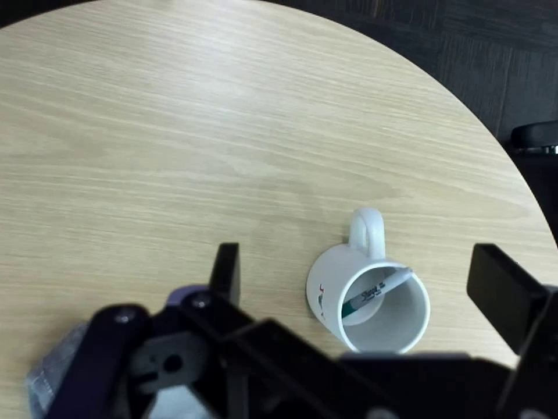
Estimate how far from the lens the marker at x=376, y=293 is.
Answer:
Approximately 0.385 metres.
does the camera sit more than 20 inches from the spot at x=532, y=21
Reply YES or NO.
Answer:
YES.
